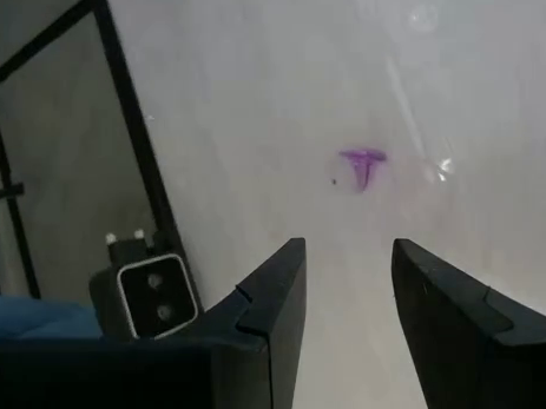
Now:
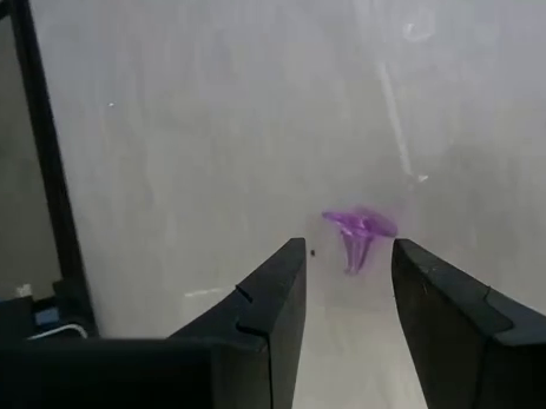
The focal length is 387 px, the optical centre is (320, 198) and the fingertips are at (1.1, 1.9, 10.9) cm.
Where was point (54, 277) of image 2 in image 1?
[153, 229]
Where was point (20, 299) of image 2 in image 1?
[138, 241]
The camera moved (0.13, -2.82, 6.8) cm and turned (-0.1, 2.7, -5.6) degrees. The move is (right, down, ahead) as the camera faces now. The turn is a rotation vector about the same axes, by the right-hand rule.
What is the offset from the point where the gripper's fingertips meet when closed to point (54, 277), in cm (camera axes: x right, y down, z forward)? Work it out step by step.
Match in image 1: (153, 229)
Lens distortion: small
Without the rotation = (153, 229) rotated by (0.1, -2.7, 5.6) degrees = (129, 211)
Parallax in x = 129 - 54 = 75 px
Pixels from centre = 129 - 320 = -191 px
Depth = (focal length * move right - pixels from centre * move ahead) / parallax = (387 * 0.13 - (-191) * 6.8) / 75 = (50.31 - (-1298.8)) / 75 = 1349.11 / 75 = 18.0 cm
Right of the camera = (x - centre x) * depth / focal length = (54 - 320) * 18.0 / 387 = -12.4 cm
Down from the camera = (y - centre y) * depth / focal length = (277 - 198) * 18.0 / 387 = 3.7 cm
Offset = (right, down, depth) - fingertips = (-12.4, 3.7, 18.0) - (1.1, 1.9, 10.9) = (-13.5, 1.8, 7.1) cm
Is that point where the fingertips would close? no
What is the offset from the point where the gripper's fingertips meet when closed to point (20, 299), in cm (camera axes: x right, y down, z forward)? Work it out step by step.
Match in image 1: (138, 241)
Lens distortion: small
Without the rotation = (138, 241) rotated by (0.1, -2.7, 5.6) degrees = (112, 222)
Parallax in x = 112 - 20 = 92 px
Pixels from centre = 112 - 320 = -208 px
Depth = (focal length * move right - pixels from centre * move ahead) / parallax = (387 * 0.13 - (-208) * 6.8) / 92 = (50.31 - (-1414.4)) / 92 = 1464.71 / 92 = 15.9 cm
Right of the camera ~ -12.5 cm
Down from the camera ~ 4.2 cm
Offset = (right, down, depth) - fingertips = (-12.5, 4.2, 15.9) - (1.1, 1.9, 10.9) = (-13.6, 2.3, 5.0) cm
Is that point where the fingertips would close? no
